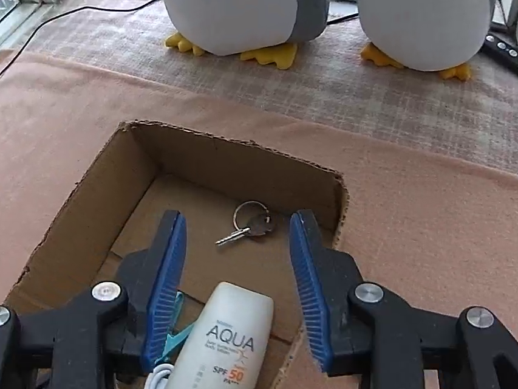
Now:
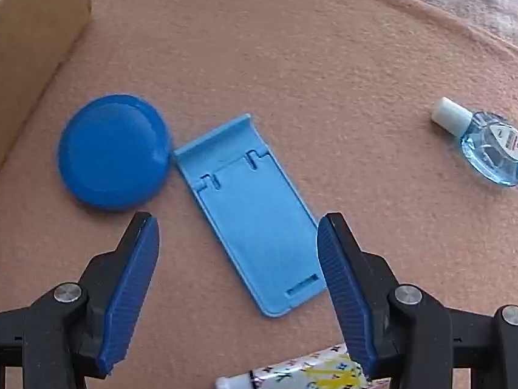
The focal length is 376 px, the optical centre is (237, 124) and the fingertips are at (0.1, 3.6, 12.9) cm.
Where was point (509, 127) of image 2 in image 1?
out of view
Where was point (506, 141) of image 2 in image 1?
out of view
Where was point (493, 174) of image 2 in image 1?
out of view
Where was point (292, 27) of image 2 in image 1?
[493, 232]
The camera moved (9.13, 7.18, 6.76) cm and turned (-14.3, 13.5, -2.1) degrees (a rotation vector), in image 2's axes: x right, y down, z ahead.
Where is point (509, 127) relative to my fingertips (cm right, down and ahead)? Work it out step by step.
Match in image 1: out of view, so can't triangulate
Depth ≈ 14.4 cm
Right of the camera ≈ 12.9 cm
Down from the camera ≈ 0.1 cm
From the fingertips = (right, down, depth) - fingertips = (12.9, 0.1, 14.4) - (0.1, 3.6, 12.9) = (12.8, -3.5, 1.5) cm
Between the fingers? no
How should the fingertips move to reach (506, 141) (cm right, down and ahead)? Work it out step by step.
Match in image 1: out of view, so can't triangulate
Depth ≈ 14.1 cm
Right of the camera ≈ 12.4 cm
Down from the camera ≈ 0.8 cm
From the fingertips = (right, down, depth) - fingertips = (12.4, 0.8, 14.1) - (0.1, 3.6, 12.9) = (12.3, -2.8, 1.2) cm
Between the fingers? no
